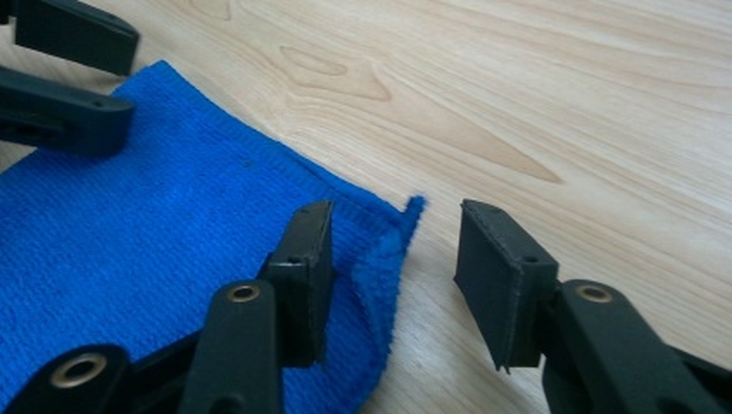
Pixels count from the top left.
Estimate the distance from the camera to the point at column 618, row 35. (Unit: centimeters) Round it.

16

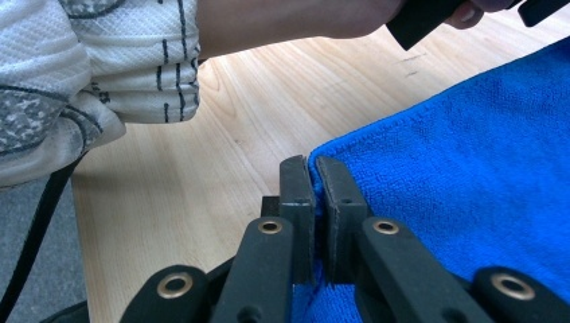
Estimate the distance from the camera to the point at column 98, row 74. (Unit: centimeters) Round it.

14

